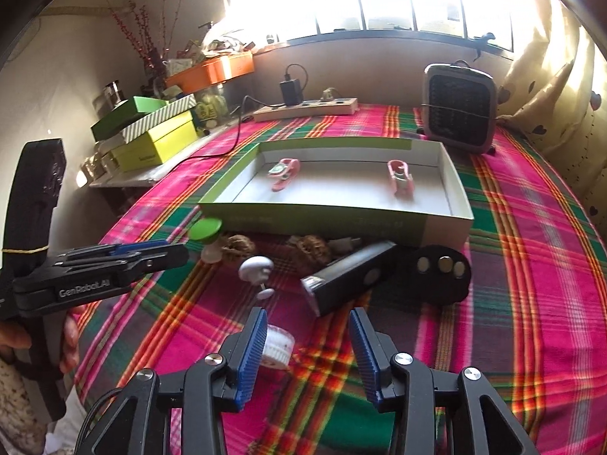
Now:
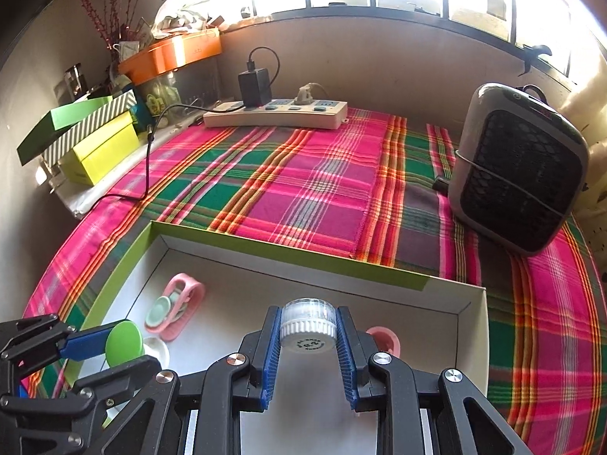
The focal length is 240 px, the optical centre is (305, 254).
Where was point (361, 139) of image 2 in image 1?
[370, 117]
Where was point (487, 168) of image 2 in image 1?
[437, 105]
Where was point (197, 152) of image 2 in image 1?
[258, 132]
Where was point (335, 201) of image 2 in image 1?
hidden
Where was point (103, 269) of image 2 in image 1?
[206, 185]
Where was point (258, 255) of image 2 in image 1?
[329, 146]
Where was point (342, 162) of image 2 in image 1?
[360, 126]
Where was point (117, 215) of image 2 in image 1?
[204, 165]
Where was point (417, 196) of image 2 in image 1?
[407, 134]
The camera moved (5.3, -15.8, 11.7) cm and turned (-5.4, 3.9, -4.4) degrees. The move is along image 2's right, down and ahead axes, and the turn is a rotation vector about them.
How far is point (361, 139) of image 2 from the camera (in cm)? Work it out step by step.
In image 1: (370, 117)
Lens distortion: too large to triangulate
Estimated depth: about 28.8 cm
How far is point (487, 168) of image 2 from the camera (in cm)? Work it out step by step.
In image 1: (437, 105)
Lens distortion: too large to triangulate
Estimated depth: about 13.3 cm
